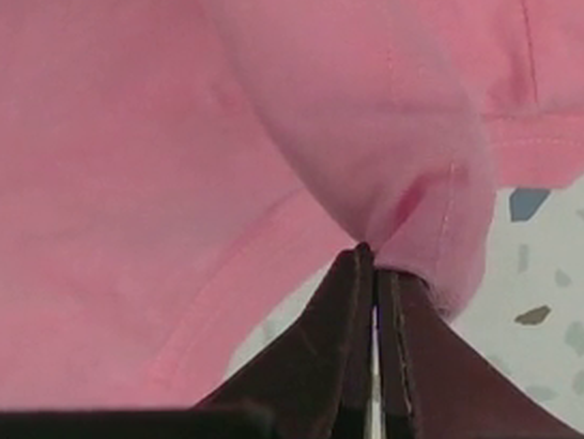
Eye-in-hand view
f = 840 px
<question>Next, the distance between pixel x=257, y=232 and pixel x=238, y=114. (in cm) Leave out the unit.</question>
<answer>3.8</answer>
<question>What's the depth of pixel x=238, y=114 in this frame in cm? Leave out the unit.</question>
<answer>23.2</answer>
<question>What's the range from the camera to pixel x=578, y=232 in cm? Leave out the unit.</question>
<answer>27.5</answer>
